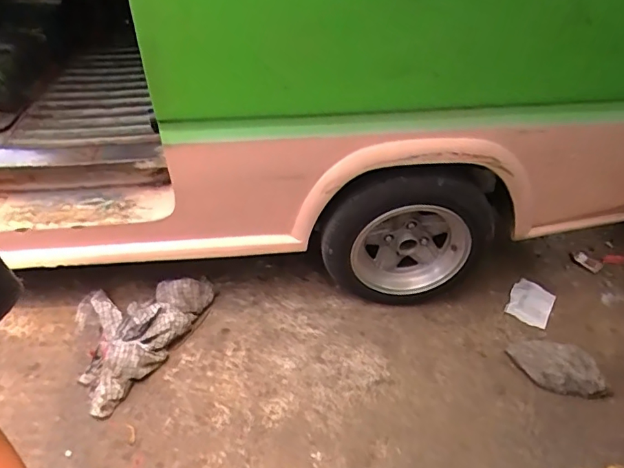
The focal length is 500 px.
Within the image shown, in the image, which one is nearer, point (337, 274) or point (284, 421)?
point (284, 421)

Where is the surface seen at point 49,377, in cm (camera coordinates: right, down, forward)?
(-72.9, 40.0, 138.5)

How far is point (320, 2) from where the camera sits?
108.7cm

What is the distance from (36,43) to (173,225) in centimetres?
108.0

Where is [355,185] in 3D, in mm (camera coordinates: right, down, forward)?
(112, -125, 1295)

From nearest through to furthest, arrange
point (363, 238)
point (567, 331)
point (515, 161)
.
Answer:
point (515, 161) < point (363, 238) < point (567, 331)

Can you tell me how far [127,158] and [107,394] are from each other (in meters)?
0.650

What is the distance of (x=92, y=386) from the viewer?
1.344m

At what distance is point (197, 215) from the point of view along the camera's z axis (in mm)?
1323

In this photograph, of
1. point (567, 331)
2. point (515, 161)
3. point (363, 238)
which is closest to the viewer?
point (515, 161)

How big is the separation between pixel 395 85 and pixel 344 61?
12.9 cm

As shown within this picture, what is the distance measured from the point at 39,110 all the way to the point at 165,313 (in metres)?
0.813

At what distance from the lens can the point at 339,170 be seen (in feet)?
4.171

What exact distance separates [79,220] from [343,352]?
84.2 cm

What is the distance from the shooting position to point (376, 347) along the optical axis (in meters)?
1.494

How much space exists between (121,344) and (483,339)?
1.070 m

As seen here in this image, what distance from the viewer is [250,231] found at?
1.337 meters

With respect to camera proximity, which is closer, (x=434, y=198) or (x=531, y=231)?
(x=434, y=198)

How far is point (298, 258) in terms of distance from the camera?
65.01 inches

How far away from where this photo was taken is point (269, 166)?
49.83 inches

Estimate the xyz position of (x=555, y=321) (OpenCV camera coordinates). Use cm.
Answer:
(80.9, 29.1, 166.0)

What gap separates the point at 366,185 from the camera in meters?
1.305
